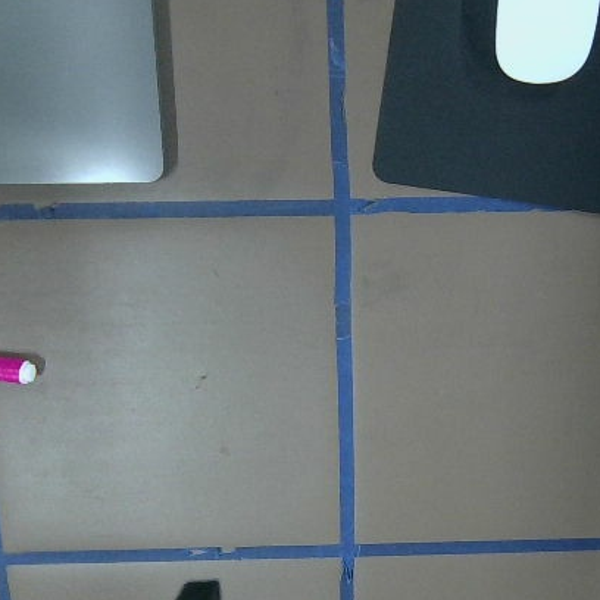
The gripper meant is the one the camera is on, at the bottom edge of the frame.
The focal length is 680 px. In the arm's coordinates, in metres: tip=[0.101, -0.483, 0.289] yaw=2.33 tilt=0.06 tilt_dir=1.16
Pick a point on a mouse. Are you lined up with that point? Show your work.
Mouse: pixel (546, 37)
Spot straight below the gripper: (382, 356)
Error right in the image ~ 0.099 m
Error up in the image ~ 0.191 m
Image right, in the arm's axes = (cos(yaw), sin(yaw)) = (cos(2.33), sin(2.33)) = (-0.688, 0.725)
Image up, in the arm's axes = (-sin(yaw), cos(yaw)) = (-0.725, -0.688)
Move = error right * image right + error up * image up = 0.099 * (-0.688, 0.725) + 0.191 * (-0.725, -0.688) = (-0.207, -0.060) m
Target = tip + move = (0.101, -0.483) + (-0.207, -0.060) = (-0.106, -0.543) m
Distance to move = sqrt((-0.207)**2 + (-0.060)**2) = 0.216 m
Lined up (within 0.02 m)? 0.216 >= 0.02, so no
